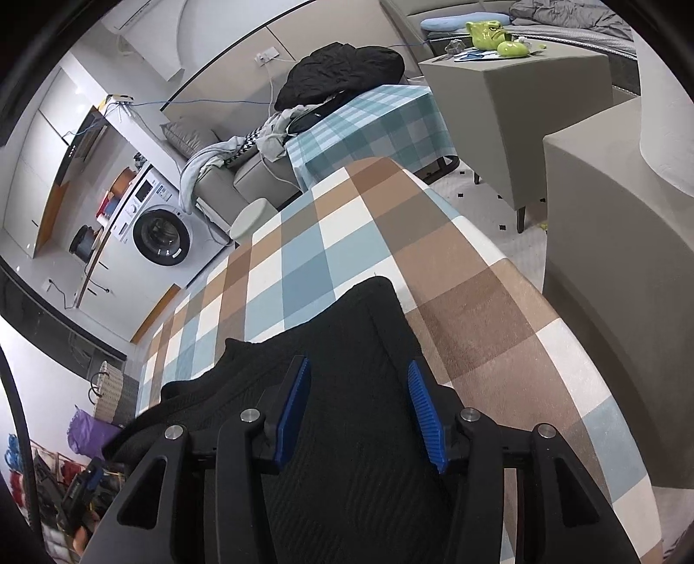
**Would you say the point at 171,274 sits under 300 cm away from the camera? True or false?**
True

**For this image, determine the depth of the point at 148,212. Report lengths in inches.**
Roughly 61 in.

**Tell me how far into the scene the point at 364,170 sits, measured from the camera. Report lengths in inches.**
Estimated at 16 in.

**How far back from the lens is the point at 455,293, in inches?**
About 8 in.

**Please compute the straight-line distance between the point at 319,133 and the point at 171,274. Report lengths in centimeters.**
Around 190 cm.

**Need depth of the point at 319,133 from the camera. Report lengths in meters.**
It's about 1.09 m away.

